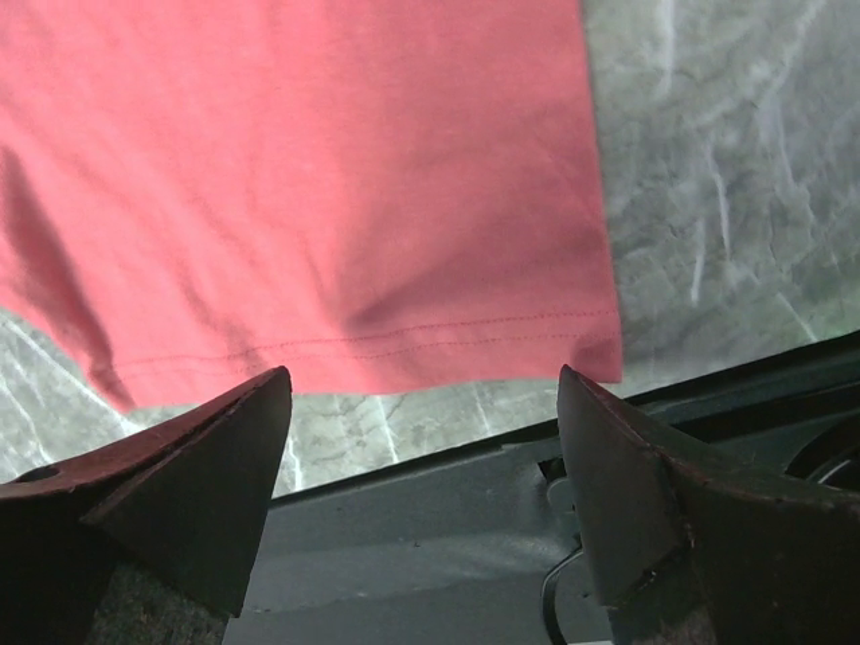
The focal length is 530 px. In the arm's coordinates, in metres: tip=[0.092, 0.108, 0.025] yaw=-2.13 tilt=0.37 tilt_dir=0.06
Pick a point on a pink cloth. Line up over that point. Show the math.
Pink cloth: pixel (344, 194)
Going straight down, the gripper lands at: (439, 345)
Gap right in the image: about -0.026 m
Gap up in the image: about 0.047 m
Image right, in the arm's axes = (cos(yaw), sin(yaw)) = (cos(-2.13), sin(-2.13)) = (-0.531, -0.848)
Image up, in the arm's axes = (-sin(yaw), cos(yaw)) = (0.848, -0.531)
Move = gap right * image right + gap up * image up = -0.026 * (-0.531, -0.848) + 0.047 * (0.848, -0.531) = (0.054, -0.003) m
New position = tip + move = (0.092, 0.108) + (0.054, -0.003) = (0.146, 0.105) m
Length of the move = sqrt(0.054^2 + (-0.003)^2) = 0.054 m
Already lined up (within 0.02 m)? 0.054 >= 0.02, so no
